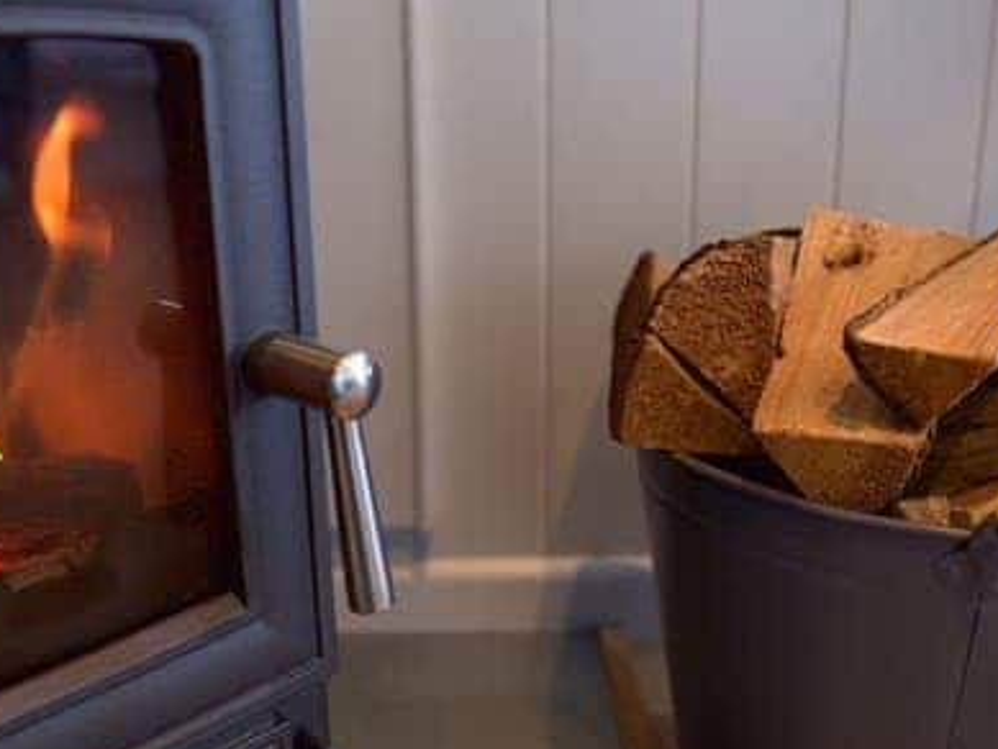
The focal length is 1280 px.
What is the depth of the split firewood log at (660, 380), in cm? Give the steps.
Edge pixels: (639, 254), (746, 456)
Real size ≈ 15.5 cm
Size in pixels = √((746 - 639)² + (456 - 254)²) = 229 px
Distance from the camera = focal length × real size / size in pixels = 1280 × 15.5 / 229 = 86.6 cm
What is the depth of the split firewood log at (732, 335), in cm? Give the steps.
Edge pixels: (781, 229), (743, 419)
Real size ≈ 13.0 cm
Size in pixels = √((781 - 743)² + (419 - 229)²) = 194 px
Distance from the camera = focal length × real size / size in pixels = 1280 × 13.0 / 194 = 85.8 cm
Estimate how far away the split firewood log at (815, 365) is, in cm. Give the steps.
Edge pixels: (885, 220), (822, 504)
Real size ≈ 18.3 cm
Size in pixels = √((885 - 822)² + (504 - 220)²) = 291 px
Distance from the camera = focal length × real size / size in pixels = 1280 × 18.3 / 291 = 80.5 cm
